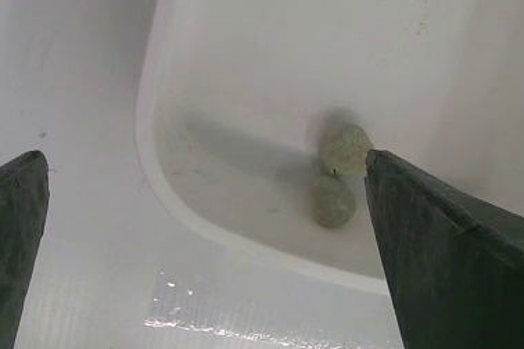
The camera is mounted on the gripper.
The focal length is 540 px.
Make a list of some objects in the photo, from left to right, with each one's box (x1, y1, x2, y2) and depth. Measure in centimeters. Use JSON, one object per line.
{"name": "small green ball", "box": [312, 176, 356, 229], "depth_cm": 32.1}
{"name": "small green ball", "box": [319, 125, 373, 176], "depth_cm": 32.7}

